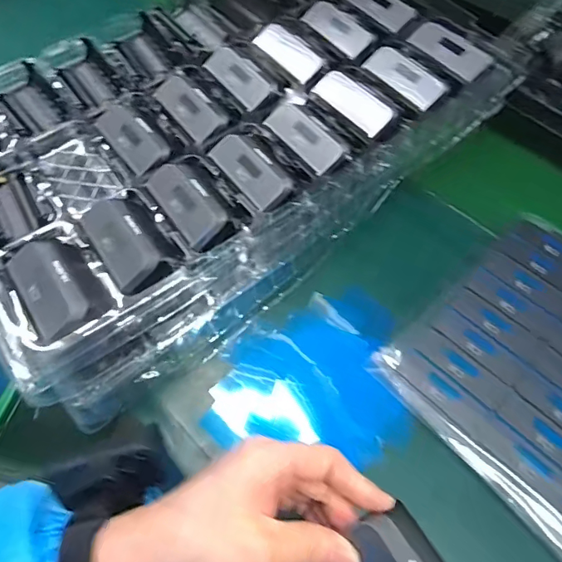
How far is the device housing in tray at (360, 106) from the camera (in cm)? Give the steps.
Edges: (322, 77), (390, 132)
Real size ≈ 7.7 cm
Apparent size = √((390 − 322)² + (132 − 77)²) = 87 px
Focal length ≈ 480 px
Depth = focal length × real size / apparent size = 480 × 7.7 / 87 = 42.5 cm
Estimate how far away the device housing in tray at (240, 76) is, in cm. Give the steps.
Edges: (217, 48), (264, 103)
Real size ≈ 6.6 cm
Apparent size = √((264 − 217)² + (103 − 48)²) = 72 px
Depth = focal length × real size / apparent size = 480 × 6.6 / 72 = 44.0 cm
